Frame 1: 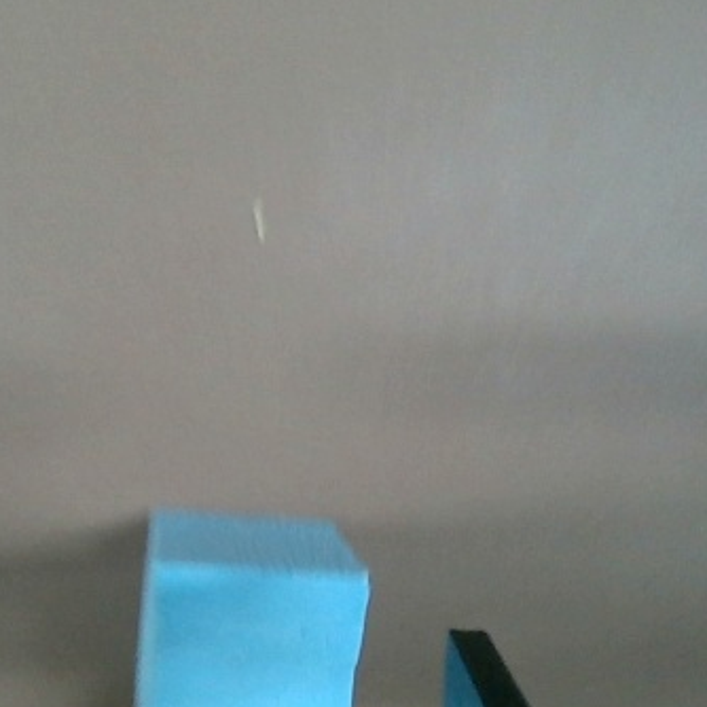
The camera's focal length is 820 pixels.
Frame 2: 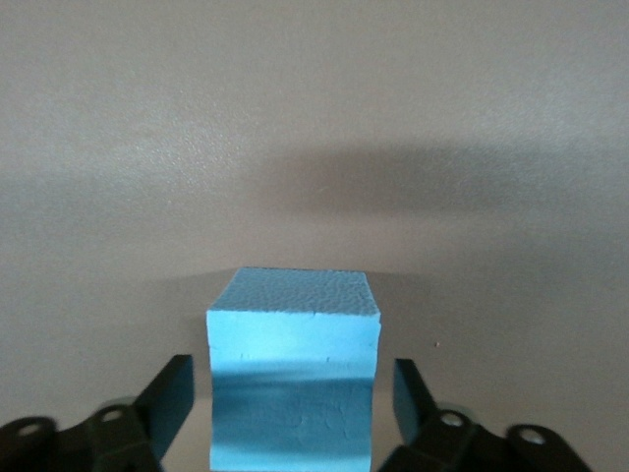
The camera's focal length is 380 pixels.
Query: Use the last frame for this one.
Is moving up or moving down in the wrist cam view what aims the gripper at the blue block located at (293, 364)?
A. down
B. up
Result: B
